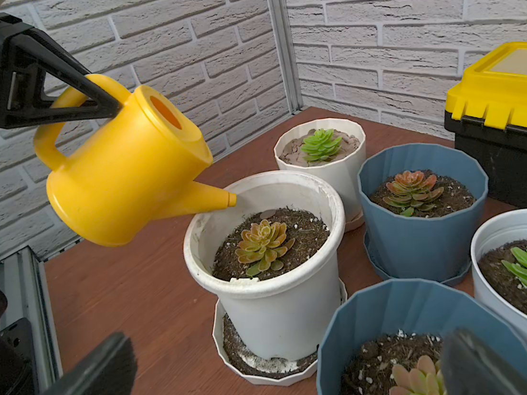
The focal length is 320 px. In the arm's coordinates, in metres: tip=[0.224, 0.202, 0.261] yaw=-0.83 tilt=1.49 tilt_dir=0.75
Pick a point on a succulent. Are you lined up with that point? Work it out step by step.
Succulent: at (262, 245)
Spot straight below the gripper: below the image
Offset right in the image: about -0.065 m
Offset up in the image: about 0.202 m
Image right, in the arm's axes = (cos(yaw), sin(yaw)) = (cos(-0.83), sin(-0.83)) = (0.675, -0.738)
Image up, in the arm's axes = (-sin(yaw), cos(yaw)) = (0.738, 0.675)
Move = offset right * image right + offset up * image up = -0.065 * (0.675, -0.738) + 0.202 * (0.738, 0.675) = (0.105, 0.184) m
Target = tip + move = (0.224, 0.202) + (0.105, 0.184) = (0.329, 0.386) m
Distance to move = sqrt(0.105^2 + 0.184^2) = 0.212 m
Lined up (within 0.02 m)? 0.212 >= 0.02, so no
